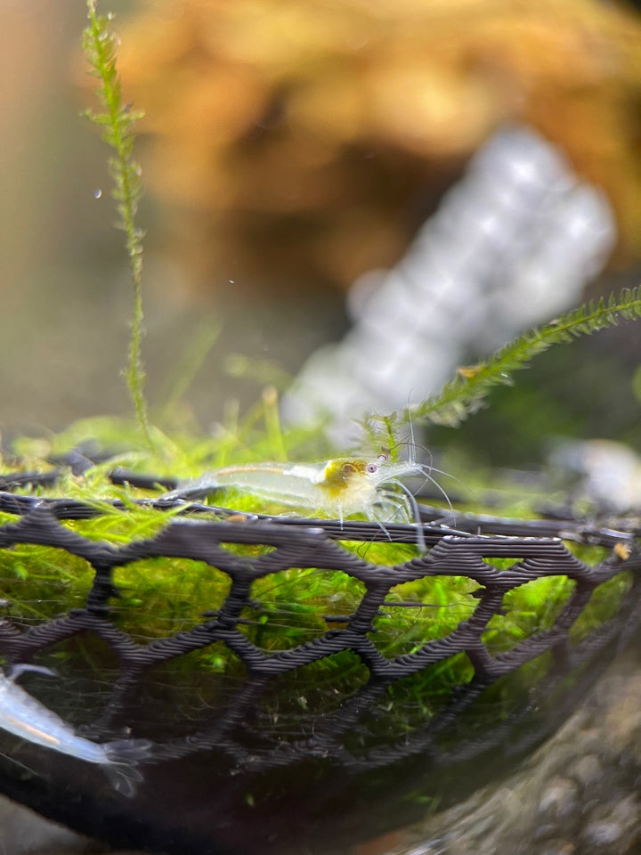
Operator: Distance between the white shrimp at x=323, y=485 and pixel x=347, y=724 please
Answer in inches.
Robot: From the white shrimp at x=323, y=485 to pixel x=347, y=724 it is 0.7 inches.
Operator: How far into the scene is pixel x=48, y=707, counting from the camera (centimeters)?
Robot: Pixel x=48, y=707 has a depth from the camera of 6.2 centimeters.
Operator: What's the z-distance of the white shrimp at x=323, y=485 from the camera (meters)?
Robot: Along the camera's viewing axis, the white shrimp at x=323, y=485 is 0.070 meters out.
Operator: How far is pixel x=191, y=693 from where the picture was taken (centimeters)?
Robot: Pixel x=191, y=693 lies at roughly 6.1 centimeters from the camera.
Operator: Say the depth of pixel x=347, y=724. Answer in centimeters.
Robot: From the viewpoint of this photo, pixel x=347, y=724 is 6.2 centimeters away.
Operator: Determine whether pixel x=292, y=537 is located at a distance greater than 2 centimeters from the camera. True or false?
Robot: true
